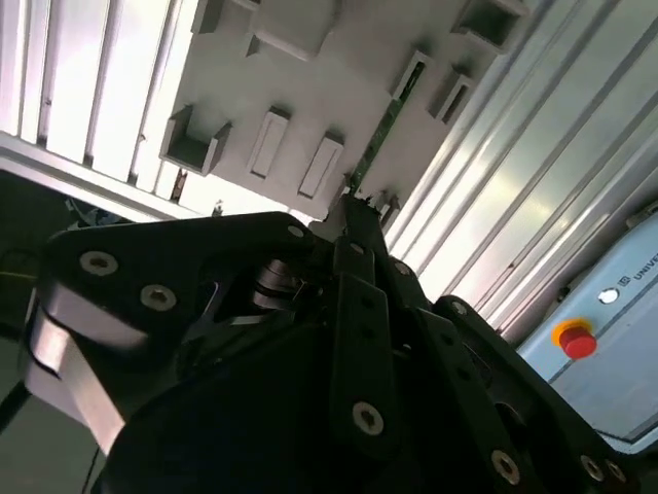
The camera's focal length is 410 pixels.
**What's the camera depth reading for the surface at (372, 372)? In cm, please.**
7.4

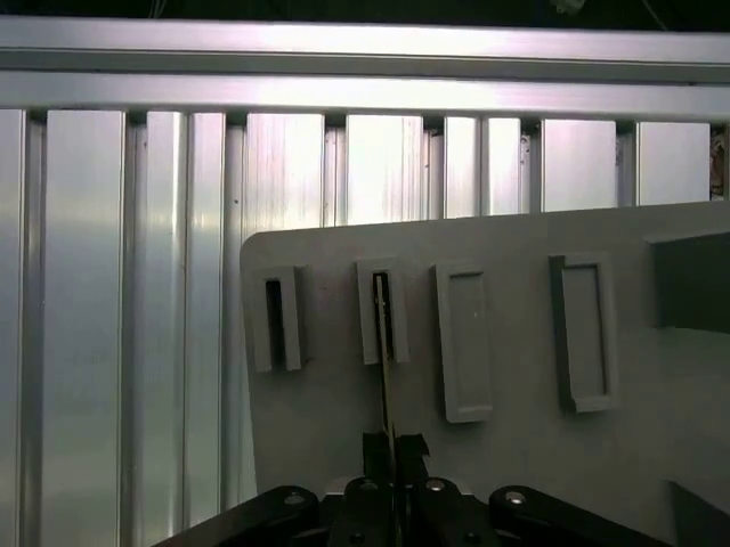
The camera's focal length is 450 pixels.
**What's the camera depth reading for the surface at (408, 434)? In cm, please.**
15.8

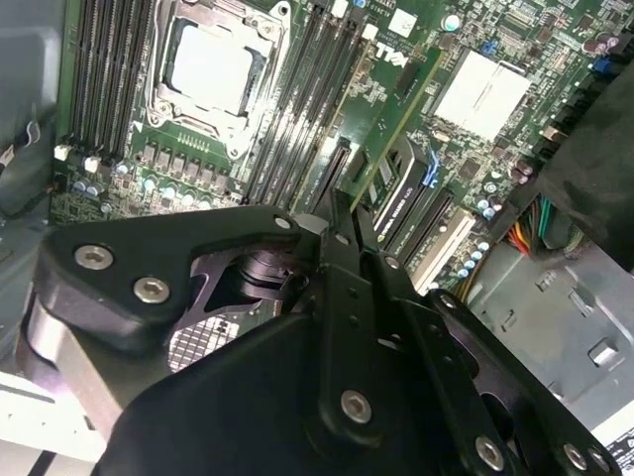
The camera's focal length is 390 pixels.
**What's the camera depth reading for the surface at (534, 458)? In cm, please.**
8.1

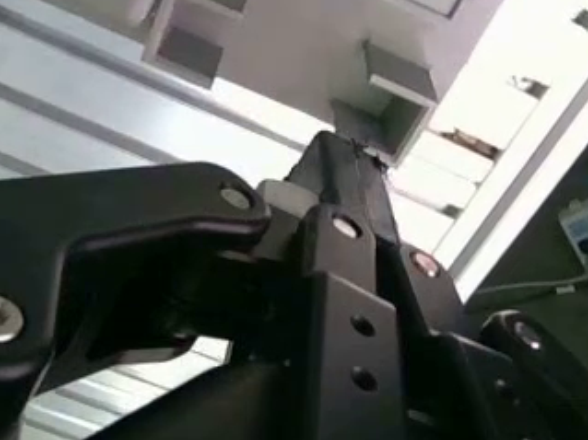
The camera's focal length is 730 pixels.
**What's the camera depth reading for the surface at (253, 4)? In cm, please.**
33.5

